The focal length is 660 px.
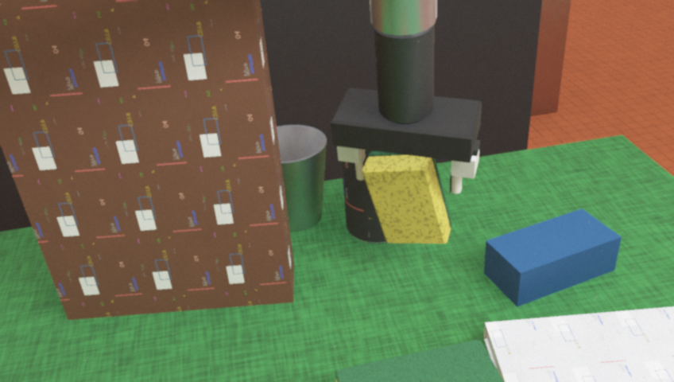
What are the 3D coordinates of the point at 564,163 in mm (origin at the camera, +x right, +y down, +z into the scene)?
(264, -32, 765)

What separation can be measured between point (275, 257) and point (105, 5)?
241mm

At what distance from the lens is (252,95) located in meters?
0.485

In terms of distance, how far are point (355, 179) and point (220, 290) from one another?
161mm

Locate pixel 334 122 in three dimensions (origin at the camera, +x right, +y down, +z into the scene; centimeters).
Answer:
(-0.2, -5.1, 49.6)

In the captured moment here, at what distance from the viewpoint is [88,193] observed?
1.719 feet

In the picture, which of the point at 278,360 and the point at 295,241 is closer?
the point at 278,360

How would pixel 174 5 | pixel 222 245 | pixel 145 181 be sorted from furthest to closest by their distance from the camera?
pixel 222 245, pixel 145 181, pixel 174 5

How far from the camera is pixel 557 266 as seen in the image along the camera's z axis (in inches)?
22.26

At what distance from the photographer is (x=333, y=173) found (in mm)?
1080

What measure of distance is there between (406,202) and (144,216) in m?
0.215

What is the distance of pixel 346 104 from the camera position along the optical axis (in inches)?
20.09

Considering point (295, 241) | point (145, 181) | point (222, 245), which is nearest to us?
point (145, 181)

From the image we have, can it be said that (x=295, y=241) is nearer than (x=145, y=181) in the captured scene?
No

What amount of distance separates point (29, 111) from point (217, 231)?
6.68 inches

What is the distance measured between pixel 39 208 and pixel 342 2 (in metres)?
0.552

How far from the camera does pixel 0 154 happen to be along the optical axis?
958 millimetres

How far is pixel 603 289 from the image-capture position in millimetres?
582

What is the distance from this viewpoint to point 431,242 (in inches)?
22.28

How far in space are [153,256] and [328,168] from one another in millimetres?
540

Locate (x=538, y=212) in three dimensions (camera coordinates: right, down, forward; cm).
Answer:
(21.0, 2.3, 68.6)

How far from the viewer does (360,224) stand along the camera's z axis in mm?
648
